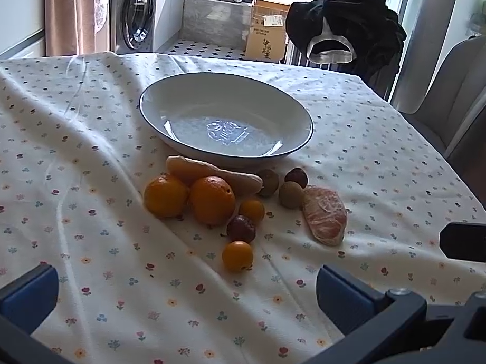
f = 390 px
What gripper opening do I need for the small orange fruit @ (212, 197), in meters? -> That'd be about 0.039 meters.
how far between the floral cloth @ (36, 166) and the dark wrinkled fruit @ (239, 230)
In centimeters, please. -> They're about 22.2 centimeters apart.
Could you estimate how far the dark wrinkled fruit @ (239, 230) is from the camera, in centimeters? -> 33.0 centimeters or so.
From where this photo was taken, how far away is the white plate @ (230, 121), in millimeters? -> Maybe 499 millimeters.
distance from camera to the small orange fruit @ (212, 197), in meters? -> That's 0.340 meters.
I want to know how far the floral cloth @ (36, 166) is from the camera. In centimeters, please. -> It's roughly 39.5 centimeters from the lens.
